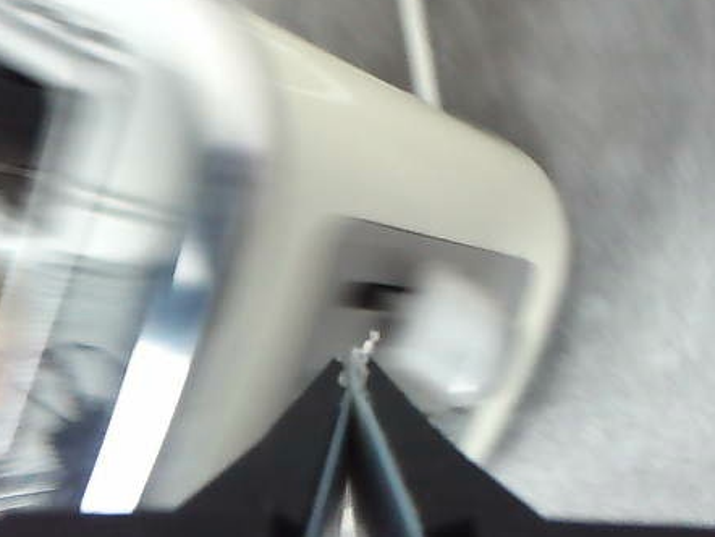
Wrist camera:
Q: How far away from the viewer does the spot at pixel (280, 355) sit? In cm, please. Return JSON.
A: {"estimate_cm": 16.0}
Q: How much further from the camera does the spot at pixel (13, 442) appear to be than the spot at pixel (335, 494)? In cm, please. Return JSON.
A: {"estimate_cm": 7.2}
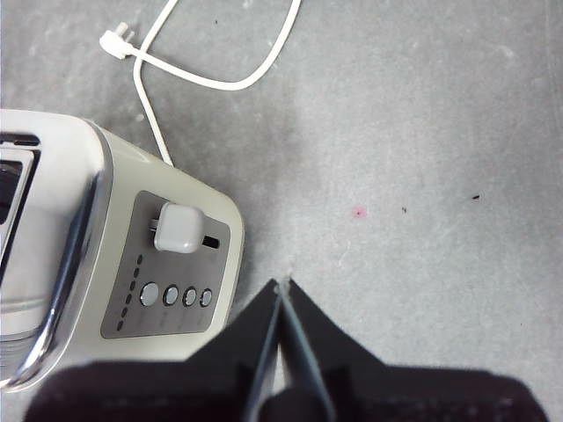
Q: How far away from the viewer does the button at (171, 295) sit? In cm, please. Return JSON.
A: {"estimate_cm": 25.7}
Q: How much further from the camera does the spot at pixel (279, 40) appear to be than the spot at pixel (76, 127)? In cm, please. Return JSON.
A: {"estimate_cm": 18.5}
